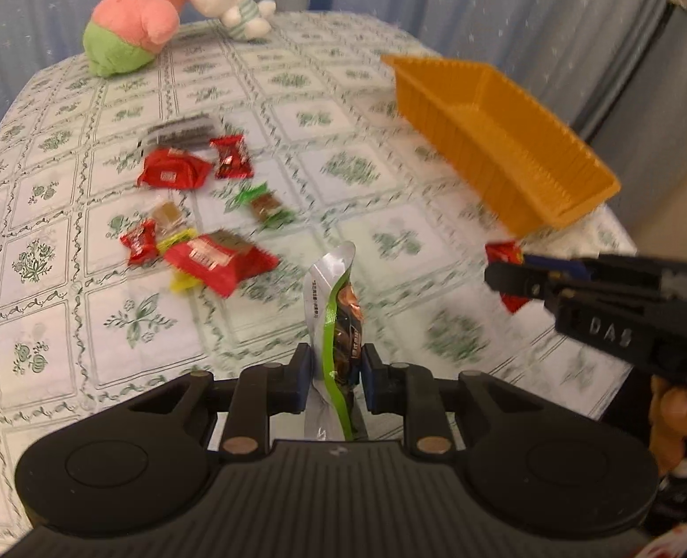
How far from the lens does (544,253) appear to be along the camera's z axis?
0.289 meters

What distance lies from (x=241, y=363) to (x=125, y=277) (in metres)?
0.108

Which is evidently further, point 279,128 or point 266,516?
point 279,128

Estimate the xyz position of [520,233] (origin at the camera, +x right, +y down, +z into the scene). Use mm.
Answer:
(168, -42, 280)

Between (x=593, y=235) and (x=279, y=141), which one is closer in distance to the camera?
(x=279, y=141)

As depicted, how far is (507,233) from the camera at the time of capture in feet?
0.951

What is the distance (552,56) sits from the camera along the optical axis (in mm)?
803

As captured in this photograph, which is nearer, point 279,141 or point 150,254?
point 150,254

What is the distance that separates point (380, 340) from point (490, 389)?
0.431 ft

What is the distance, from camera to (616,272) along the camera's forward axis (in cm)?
14.3

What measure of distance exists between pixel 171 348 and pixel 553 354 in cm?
28.7

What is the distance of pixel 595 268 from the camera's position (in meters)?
0.152

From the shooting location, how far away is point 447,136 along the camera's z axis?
301mm

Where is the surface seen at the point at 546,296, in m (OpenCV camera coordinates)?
(0.099, 0.009, 0.140)

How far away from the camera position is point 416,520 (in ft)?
0.138

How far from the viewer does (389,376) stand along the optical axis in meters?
0.105

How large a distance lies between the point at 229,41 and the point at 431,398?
572 millimetres
